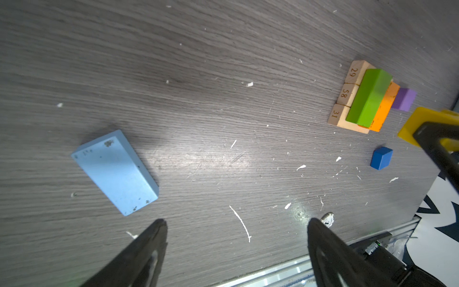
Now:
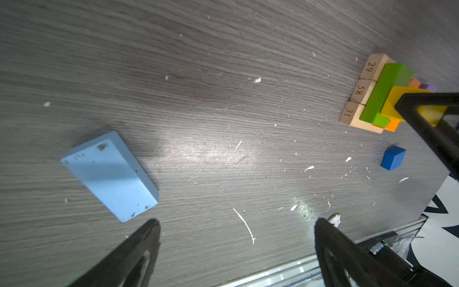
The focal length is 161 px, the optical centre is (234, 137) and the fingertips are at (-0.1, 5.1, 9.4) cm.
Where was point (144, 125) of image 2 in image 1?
[146, 125]
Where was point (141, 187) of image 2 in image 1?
[142, 182]
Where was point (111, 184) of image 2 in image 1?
[115, 179]
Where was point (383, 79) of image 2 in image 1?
[365, 83]
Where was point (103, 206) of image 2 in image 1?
[106, 201]
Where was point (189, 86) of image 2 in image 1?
[187, 89]
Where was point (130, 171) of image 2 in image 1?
[133, 166]
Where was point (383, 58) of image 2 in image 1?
[364, 64]
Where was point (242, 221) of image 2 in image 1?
[238, 219]
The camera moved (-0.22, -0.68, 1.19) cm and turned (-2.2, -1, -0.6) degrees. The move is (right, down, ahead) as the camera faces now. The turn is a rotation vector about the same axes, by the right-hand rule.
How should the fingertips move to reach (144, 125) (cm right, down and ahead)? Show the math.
In image 1: (146, 125)
Lens distortion: small
Corrected for the turn = (146, 125) rotated by (2.2, 1, 0.6) degrees = (149, 118)
Parallax in y = 118 - 125 = -7 px, too small to triangulate
Depth ≈ 11.8 cm
Right of the camera = (x - centre x) × depth / focal length = (144 - 234) × 11.8 / 161 = -6.6 cm
Down from the camera = (y - centre y) × depth / focal length = (125 - 137) × 11.8 / 161 = -0.9 cm
From the fingertips = (right, down, depth) - fingertips = (-6.6, -0.9, 11.8) - (-0.1, 5.1, 9.4) = (-6.5, -6.0, 2.4) cm
Is that point where the fingertips would close? no
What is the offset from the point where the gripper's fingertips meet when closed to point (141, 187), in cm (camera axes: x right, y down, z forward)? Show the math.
In image 1: (142, 182)
Lens distortion: small
Corrected for the turn = (142, 182) rotated by (2.2, 1, 0.6) degrees = (146, 174)
Parallax in y = 174 - 187 = -13 px
Pixels from centre = 174 - 137 = 37 px
Depth = (focal length × move down - pixels from centre × move ahead) / parallax = (161 × (-0.68) - 37 × 1.19) / (-13) = (-109.48 - 44.03) / (-13) = -153.51 / (-13) = 11.8 cm
Right of the camera ≈ -6.9 cm
Down from the camera ≈ 3.5 cm
From the fingertips = (right, down, depth) - fingertips = (-6.9, 3.5, 11.8) - (-0.1, 5.1, 9.4) = (-6.8, -1.6, 2.4) cm
Is that point where the fingertips would close? no
